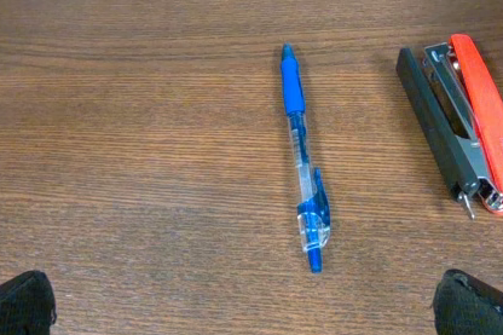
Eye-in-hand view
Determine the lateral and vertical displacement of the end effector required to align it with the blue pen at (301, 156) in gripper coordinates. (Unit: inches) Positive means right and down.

(1.1, 0.9)

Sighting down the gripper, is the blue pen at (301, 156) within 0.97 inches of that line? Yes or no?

no

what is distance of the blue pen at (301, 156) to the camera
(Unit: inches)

8.3

